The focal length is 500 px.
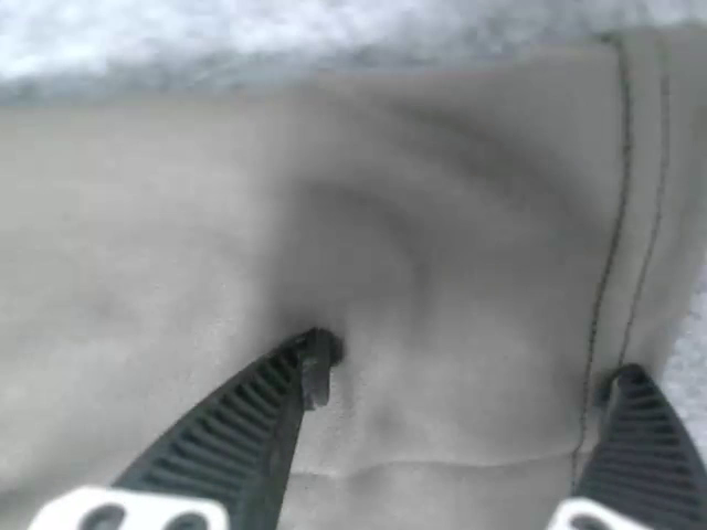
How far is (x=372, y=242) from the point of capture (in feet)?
0.396

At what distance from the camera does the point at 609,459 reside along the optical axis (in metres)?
0.088

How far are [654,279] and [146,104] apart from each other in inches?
4.88

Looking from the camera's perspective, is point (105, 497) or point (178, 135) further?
point (178, 135)

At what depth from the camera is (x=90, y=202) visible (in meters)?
0.119

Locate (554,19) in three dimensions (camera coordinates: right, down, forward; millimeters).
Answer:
(41, -53, 108)

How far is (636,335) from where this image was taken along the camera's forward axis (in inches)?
4.77

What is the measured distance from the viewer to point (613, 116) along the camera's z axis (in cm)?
10.3

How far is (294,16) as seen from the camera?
111 mm

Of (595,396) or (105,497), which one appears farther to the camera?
(595,396)

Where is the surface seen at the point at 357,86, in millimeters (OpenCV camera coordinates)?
(-2, -39, 108)

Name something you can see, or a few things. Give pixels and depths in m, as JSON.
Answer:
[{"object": "green shirt", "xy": [387, 221], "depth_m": 0.119}]

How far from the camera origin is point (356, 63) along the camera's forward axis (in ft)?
0.373

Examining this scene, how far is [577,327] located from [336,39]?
0.089 m

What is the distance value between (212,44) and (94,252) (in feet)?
0.190

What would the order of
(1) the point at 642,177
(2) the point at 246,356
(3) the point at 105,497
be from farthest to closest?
(2) the point at 246,356 → (1) the point at 642,177 → (3) the point at 105,497

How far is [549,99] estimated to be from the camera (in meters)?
0.104

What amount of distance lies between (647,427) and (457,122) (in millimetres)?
72
